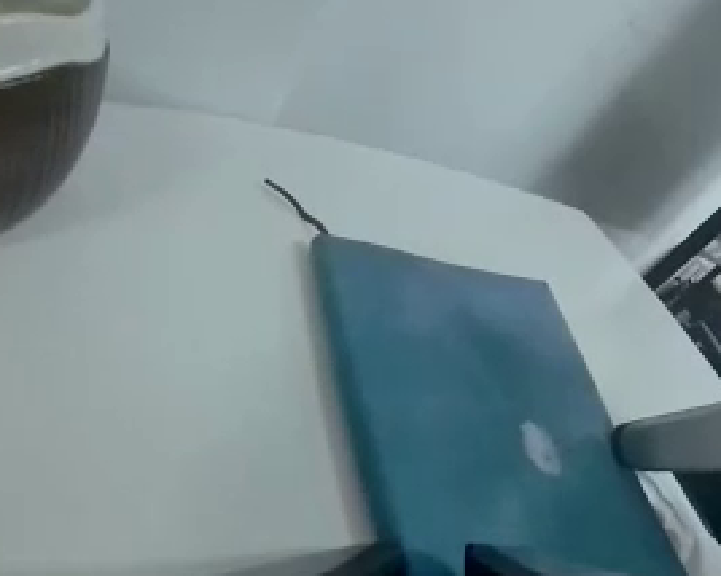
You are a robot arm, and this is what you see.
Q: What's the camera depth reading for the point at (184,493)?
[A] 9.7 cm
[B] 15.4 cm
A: A
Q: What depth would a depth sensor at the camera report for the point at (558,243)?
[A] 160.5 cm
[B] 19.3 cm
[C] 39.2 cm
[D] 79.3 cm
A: C
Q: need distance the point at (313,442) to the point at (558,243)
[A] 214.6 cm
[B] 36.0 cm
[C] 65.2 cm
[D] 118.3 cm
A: B
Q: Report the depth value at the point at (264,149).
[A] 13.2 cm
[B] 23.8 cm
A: B
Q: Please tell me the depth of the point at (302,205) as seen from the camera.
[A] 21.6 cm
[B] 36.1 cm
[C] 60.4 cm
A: A
